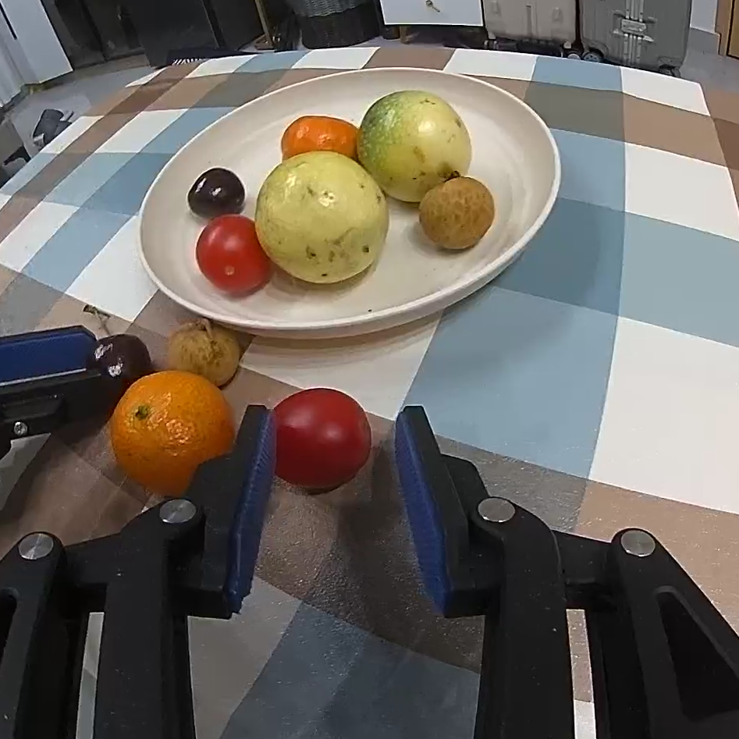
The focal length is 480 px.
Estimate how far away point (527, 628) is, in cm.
5.0
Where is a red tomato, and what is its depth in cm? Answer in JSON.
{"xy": [321, 439], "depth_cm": 13.3}
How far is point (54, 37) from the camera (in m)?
2.713
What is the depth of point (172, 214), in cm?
25.2
